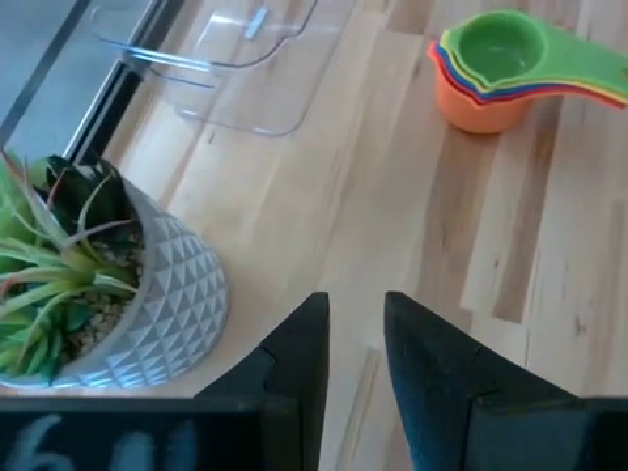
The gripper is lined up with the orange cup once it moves 12.5 centimetres to the right and 3.2 centimetres up.
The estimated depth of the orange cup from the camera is 33.1 centimetres.
